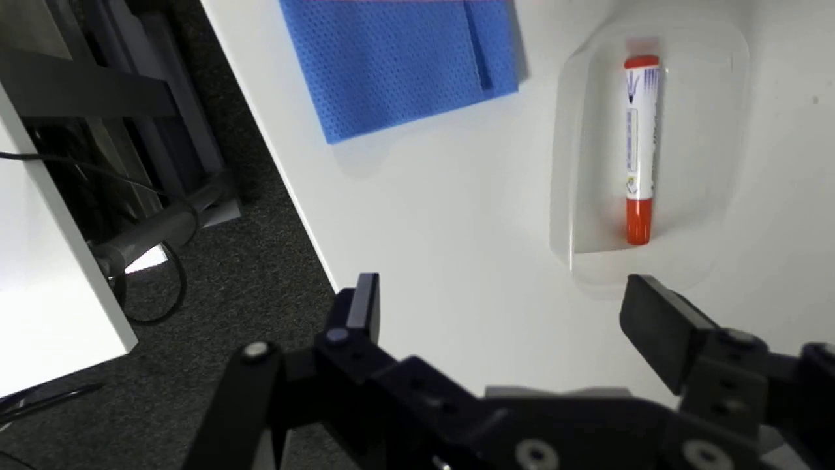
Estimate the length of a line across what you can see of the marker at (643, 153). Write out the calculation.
Actual span ≈ 13.4 cm
Edges: (642, 55), (644, 245)
Apparent span = √((644 − 642)² + (245 − 55)²) = 190 px
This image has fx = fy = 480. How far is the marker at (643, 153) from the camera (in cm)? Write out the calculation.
Depth = focal length × actual span / apparent span = 480 × 13.4 / 190 = 33.9 cm
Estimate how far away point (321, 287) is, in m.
1.297
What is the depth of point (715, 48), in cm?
33.9
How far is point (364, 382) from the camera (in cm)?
9.7
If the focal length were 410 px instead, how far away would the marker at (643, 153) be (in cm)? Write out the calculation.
Depth = focal length × actual span / apparent span = 410 × 13.4 / 190 = 28.9 cm
